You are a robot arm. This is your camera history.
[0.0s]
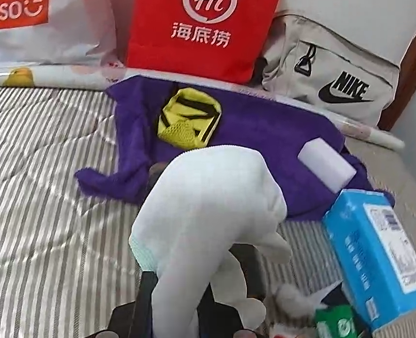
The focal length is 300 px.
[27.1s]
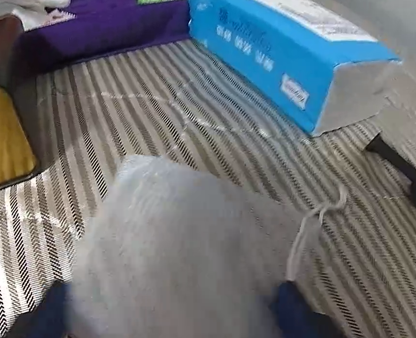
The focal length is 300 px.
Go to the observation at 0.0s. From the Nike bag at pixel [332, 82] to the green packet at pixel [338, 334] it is 44.8 cm.
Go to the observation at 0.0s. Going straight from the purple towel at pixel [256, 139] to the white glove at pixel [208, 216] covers 35.5 cm.
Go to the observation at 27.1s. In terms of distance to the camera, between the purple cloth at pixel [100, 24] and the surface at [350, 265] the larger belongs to the purple cloth at pixel [100, 24].
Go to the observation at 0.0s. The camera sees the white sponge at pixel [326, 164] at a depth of 40.1 cm.
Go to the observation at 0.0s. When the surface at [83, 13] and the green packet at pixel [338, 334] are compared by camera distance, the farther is the surface at [83, 13].
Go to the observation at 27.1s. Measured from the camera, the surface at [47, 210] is 13.0 cm away.
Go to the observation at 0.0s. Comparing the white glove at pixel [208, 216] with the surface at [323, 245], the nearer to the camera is the white glove at pixel [208, 216].
